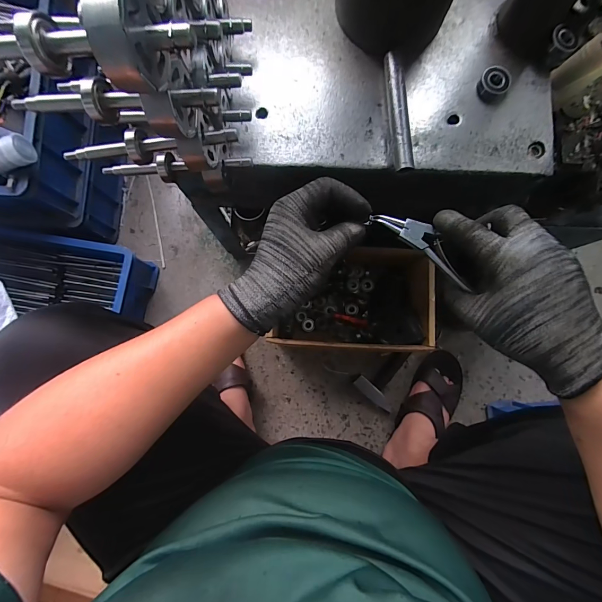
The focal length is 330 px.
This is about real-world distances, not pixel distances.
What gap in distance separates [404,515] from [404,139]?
15.42 inches

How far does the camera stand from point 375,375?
790 mm

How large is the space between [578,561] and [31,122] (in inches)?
36.70

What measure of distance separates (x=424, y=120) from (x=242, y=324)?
32.2 cm

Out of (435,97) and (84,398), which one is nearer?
(84,398)

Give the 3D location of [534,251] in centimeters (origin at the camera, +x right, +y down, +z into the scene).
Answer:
(18.0, -3.8, 25.0)

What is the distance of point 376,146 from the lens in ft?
1.249

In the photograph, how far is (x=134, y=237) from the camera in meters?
0.825

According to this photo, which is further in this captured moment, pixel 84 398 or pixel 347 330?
pixel 347 330

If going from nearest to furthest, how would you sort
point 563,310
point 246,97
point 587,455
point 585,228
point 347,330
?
point 563,310 → point 587,455 → point 246,97 → point 585,228 → point 347,330

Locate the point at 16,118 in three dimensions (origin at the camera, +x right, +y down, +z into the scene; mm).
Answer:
(-476, -306, 551)

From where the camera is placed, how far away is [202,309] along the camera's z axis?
0.287 metres

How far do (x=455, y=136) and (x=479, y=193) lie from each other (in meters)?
0.076

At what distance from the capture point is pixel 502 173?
37.9cm

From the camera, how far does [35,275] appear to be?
76.2 cm

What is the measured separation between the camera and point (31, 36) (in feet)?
0.610

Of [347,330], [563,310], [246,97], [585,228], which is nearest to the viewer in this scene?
[563,310]

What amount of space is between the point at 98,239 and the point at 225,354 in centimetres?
64.4

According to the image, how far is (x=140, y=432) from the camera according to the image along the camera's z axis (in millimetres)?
276

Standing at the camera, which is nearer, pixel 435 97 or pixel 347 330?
pixel 435 97

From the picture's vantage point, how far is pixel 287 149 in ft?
1.243

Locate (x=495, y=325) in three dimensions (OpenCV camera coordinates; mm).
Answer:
(159, 21, 267)

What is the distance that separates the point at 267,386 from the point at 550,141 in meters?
0.679
